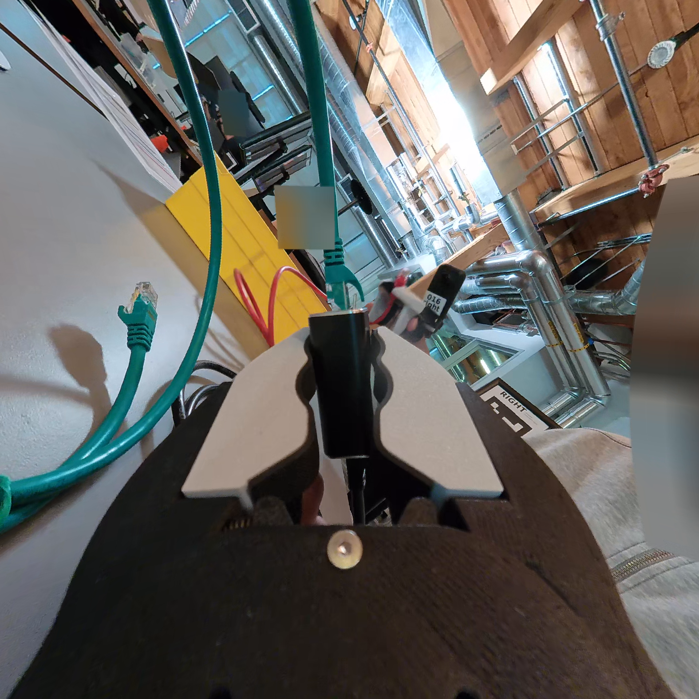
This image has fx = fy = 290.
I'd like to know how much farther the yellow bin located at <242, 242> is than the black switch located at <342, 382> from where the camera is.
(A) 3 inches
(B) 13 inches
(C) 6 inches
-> B
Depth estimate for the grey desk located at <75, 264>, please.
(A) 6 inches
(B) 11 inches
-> A
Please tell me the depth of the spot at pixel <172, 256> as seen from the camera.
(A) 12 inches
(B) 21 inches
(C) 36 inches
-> A
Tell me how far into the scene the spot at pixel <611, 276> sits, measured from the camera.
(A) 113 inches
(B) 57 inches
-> A
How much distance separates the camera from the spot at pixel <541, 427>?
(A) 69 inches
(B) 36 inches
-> B
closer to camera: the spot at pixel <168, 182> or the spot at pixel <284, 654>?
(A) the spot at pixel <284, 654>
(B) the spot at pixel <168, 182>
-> A
